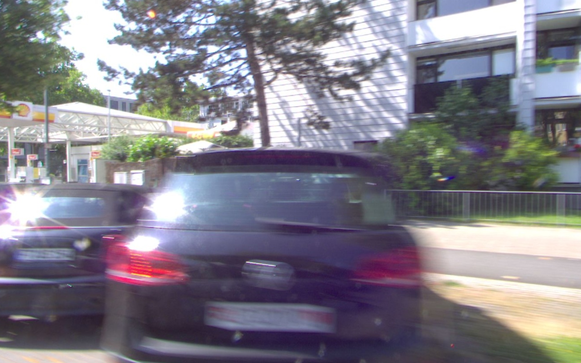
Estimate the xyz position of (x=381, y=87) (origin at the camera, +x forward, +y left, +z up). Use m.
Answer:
(18.32, -3.84, 3.80)

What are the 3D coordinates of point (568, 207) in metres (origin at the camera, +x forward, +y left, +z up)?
(13.63, -8.81, -0.79)

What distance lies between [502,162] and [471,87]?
354cm

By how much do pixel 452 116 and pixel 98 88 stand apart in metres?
64.9

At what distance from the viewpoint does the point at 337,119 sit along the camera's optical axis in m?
19.5

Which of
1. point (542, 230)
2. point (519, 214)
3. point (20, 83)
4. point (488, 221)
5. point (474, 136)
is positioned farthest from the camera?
point (474, 136)

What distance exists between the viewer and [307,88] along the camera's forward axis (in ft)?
66.9

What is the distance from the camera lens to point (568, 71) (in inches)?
538

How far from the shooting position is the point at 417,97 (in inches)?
689

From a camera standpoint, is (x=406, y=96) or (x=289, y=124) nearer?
(x=406, y=96)

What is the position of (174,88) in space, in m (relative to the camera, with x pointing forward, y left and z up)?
(14.50, 3.82, 2.95)

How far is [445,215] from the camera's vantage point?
39.7 ft

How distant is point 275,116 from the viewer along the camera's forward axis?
70.4ft

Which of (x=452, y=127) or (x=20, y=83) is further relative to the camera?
(x=452, y=127)

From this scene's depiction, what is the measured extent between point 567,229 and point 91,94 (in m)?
58.1

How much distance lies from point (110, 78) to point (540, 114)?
1477 centimetres

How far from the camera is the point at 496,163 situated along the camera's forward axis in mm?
13041

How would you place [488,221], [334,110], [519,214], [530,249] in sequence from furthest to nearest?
[334,110] → [519,214] → [488,221] → [530,249]

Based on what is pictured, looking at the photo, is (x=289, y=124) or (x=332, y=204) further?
(x=289, y=124)

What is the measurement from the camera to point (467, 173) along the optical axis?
12.5 meters

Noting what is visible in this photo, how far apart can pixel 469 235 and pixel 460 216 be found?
2.68m

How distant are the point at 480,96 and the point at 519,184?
12.0 ft

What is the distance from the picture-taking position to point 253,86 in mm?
18431
